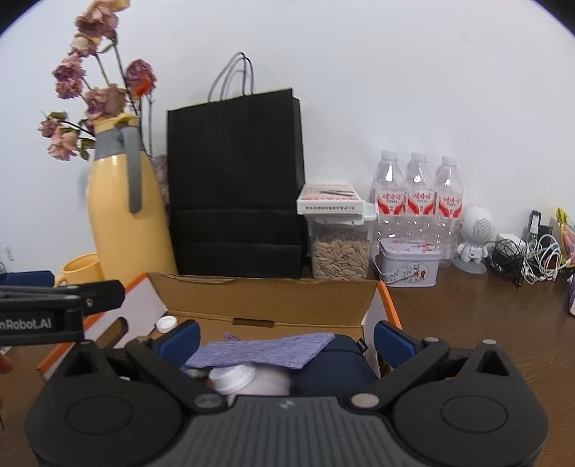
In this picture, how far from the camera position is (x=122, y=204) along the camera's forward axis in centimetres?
33.4

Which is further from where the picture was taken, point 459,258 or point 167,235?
point 459,258

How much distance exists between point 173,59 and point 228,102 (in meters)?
0.264

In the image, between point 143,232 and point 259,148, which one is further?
point 259,148

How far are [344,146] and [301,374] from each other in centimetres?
44.0

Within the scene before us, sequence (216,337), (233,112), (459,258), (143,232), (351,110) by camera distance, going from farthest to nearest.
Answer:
(459,258)
(351,110)
(233,112)
(143,232)
(216,337)

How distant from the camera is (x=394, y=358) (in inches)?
4.31

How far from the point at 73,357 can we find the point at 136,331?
0.280 metres

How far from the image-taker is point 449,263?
491mm

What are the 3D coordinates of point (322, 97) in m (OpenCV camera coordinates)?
(0.067, -0.316, 0.454)

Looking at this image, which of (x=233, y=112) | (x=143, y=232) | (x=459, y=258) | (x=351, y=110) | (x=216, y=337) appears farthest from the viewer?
(x=459, y=258)

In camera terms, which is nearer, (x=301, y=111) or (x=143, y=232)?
(x=143, y=232)

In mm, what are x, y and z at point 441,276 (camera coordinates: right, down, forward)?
(294, 33, 453)

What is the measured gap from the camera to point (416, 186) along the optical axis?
0.456 metres

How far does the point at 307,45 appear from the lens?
0.409 metres

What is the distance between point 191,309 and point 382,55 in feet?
1.907

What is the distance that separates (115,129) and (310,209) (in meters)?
0.330

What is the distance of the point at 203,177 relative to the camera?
0.447 meters

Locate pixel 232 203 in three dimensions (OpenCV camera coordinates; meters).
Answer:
(-0.097, -0.095, 0.453)

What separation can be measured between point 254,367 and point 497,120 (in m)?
0.649

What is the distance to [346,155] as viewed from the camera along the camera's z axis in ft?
1.617

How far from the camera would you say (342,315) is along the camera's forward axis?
331mm

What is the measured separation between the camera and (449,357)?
7.8cm
